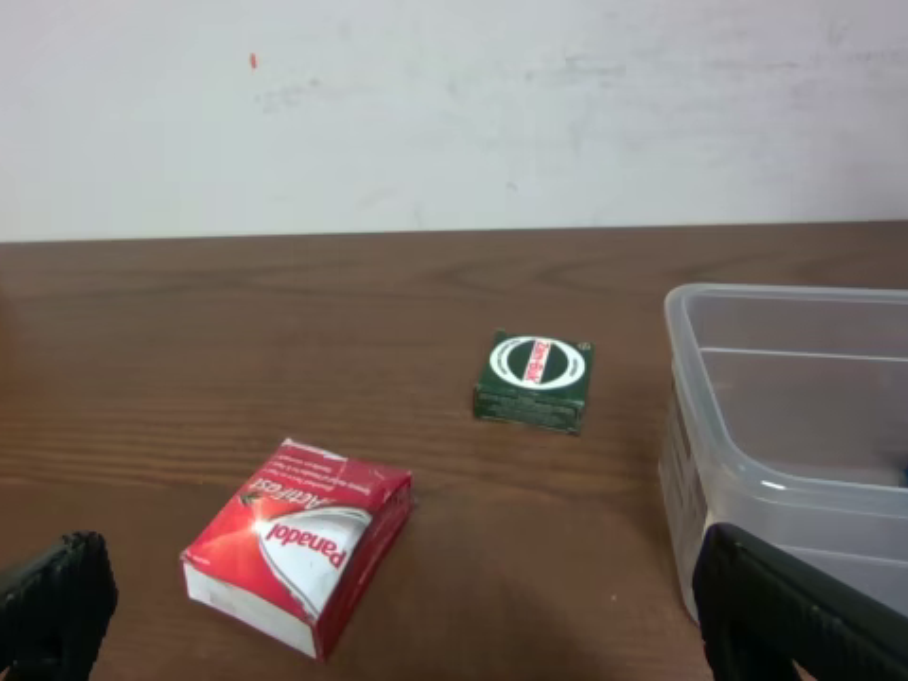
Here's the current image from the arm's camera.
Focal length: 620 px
Edge to edge, the red Panadol box spans 0.073 m.
The round label located at (538, 362) measures 0.055 m across.
The estimated depth of the red Panadol box from the camera is 0.252 m.
When the round label located at (538, 362) and the container are compared by distance to the camera, the closer is the container.
